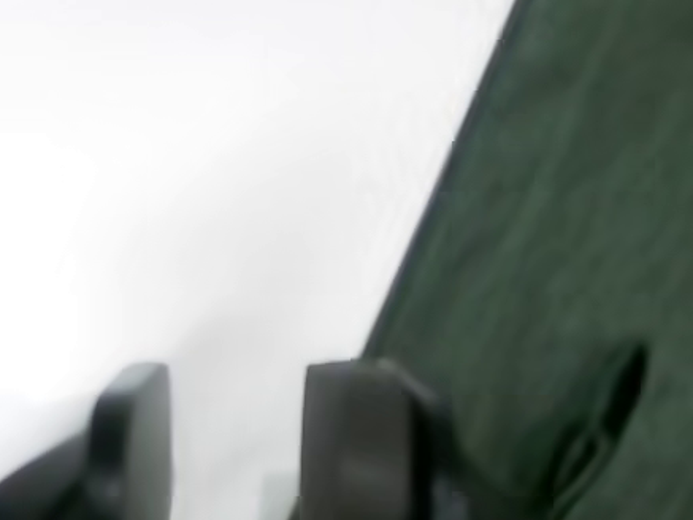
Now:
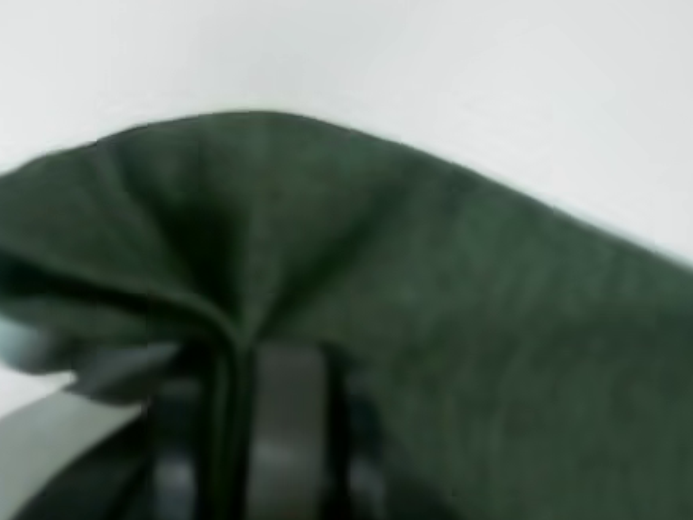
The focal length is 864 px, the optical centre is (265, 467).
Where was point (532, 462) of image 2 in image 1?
out of view
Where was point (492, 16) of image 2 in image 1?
out of view
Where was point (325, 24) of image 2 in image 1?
out of view
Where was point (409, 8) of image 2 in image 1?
out of view
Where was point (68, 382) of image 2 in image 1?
out of view
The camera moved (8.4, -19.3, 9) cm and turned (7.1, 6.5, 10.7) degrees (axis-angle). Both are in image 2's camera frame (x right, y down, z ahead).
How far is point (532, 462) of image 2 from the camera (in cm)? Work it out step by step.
In image 1: out of view, so can't triangulate
Depth by eye: about 14.7 cm
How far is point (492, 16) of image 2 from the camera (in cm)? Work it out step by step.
In image 1: out of view, so can't triangulate
Depth by eye: about 15.2 cm
